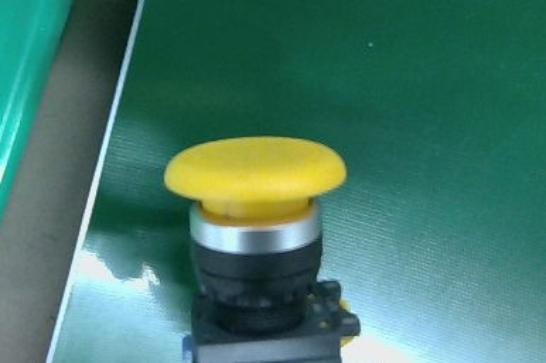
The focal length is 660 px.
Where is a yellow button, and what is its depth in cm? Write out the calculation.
Position in the image: (248, 177)
Edge pixels: (164, 179), (344, 179)
Size in pixels = 344 - 164 = 180 px
Actual size: about 3.9 cm
Depth = focal length * actual size / size in pixels = 660 * 3.9 / 180 = 14.3 cm
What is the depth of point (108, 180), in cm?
18.2
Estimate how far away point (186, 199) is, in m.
0.184
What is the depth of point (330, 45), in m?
0.176
